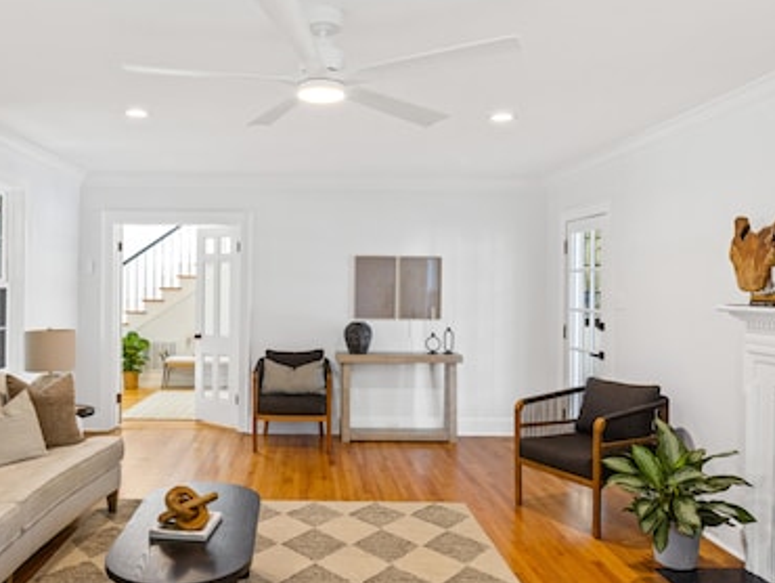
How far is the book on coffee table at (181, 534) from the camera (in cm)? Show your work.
Endpoints: (149, 537), (222, 521)
Real size: about 30.2 cm
Size in pixels = sqrt((222 - 149)^2 + (537 - 521)^2) = 75 px
Focal length: about 660 px
Distance = focal length * real size / size in pixels = 660 * 30.2 / 75 = 265.8 cm
